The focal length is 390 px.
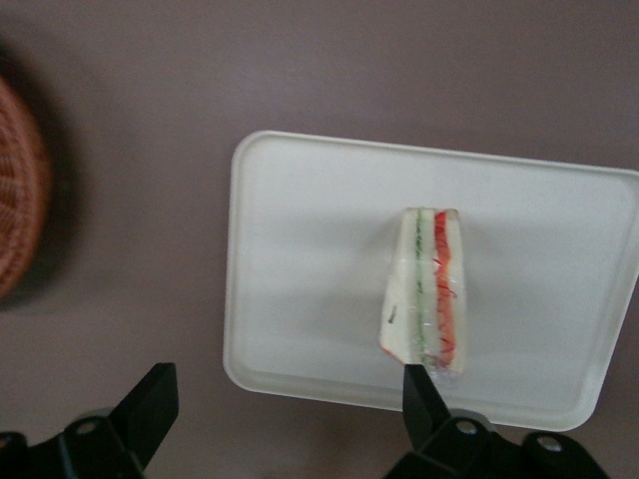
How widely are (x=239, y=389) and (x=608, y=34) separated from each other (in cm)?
47.0

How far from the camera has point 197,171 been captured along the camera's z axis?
1.195ft

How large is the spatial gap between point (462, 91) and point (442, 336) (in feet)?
0.68

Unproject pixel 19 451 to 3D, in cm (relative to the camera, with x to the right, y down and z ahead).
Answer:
(-7.8, 5.3, 10.0)

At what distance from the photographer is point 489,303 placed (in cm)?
37.2

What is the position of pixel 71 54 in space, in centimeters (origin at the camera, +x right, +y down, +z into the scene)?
(-22.5, -17.1, 34.6)

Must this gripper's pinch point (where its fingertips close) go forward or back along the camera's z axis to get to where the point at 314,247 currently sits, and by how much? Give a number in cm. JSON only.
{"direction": "forward", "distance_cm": 20.7}

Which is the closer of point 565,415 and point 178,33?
point 178,33

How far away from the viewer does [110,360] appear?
1.390ft

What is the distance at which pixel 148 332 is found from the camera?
411 millimetres

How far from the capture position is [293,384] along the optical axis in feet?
1.35

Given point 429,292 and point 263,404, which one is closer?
point 429,292

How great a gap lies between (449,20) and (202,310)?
1.153 ft

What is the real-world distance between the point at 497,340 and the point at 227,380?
284mm

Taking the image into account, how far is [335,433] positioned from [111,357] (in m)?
0.26

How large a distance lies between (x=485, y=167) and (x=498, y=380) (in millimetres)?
216

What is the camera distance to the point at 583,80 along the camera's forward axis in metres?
0.32

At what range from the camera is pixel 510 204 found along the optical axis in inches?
13.66

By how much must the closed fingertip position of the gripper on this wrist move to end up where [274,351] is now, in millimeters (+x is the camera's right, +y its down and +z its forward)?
(-38, 59, 239)

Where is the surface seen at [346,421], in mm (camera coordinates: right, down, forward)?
(27, 192, 419)

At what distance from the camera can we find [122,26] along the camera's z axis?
337 mm

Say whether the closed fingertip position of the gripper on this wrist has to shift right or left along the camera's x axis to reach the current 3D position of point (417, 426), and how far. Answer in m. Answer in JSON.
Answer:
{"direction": "right", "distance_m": 0.043}

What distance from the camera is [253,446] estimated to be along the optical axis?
43.7 cm

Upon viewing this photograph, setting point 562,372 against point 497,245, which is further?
point 562,372

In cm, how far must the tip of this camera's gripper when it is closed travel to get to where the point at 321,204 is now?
21.6
